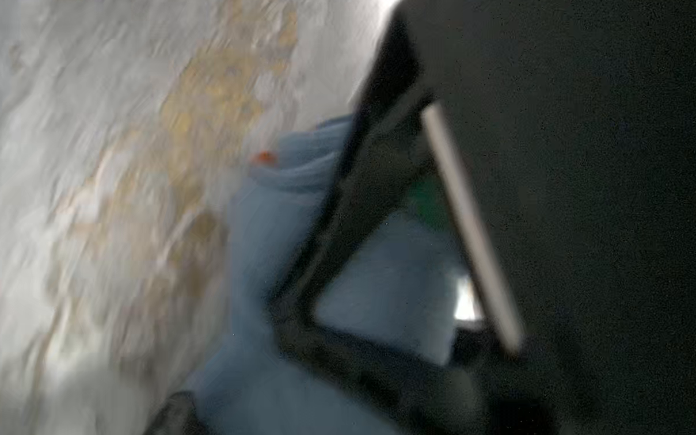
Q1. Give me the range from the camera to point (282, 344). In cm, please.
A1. ~9.2 cm

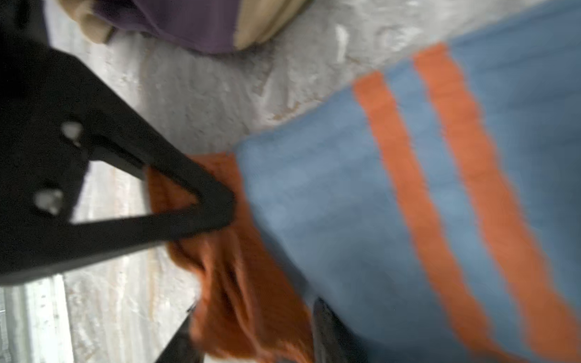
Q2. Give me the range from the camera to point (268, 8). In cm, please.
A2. ~10.3 cm

